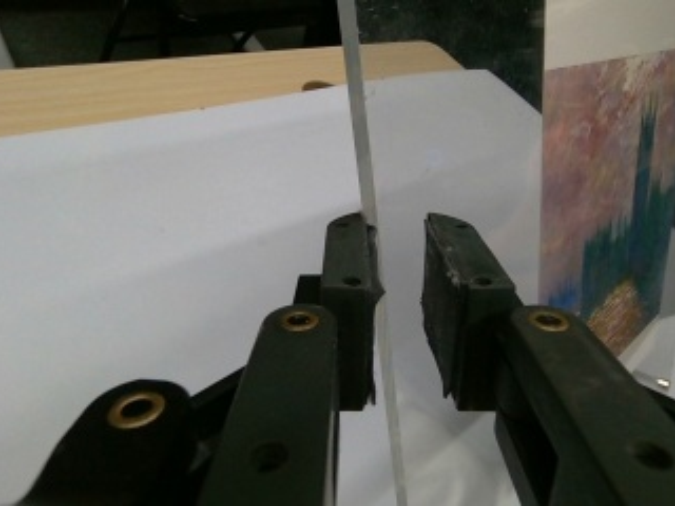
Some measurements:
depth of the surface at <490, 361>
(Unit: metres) Approx. 0.081 metres.
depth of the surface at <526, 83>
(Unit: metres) Approx. 0.128 metres.
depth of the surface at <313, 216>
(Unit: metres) Approx. 0.350 metres.
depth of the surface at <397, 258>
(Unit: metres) Approx. 0.109 metres.
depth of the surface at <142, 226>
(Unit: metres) Approx. 0.303 metres.
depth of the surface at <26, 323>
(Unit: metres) Approx. 0.248 metres.
